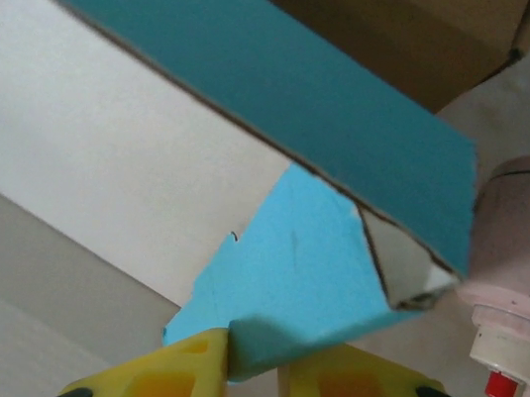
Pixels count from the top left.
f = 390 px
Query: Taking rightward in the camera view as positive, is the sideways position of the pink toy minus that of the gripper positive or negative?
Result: positive
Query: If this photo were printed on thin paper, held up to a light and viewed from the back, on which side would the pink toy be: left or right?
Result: left
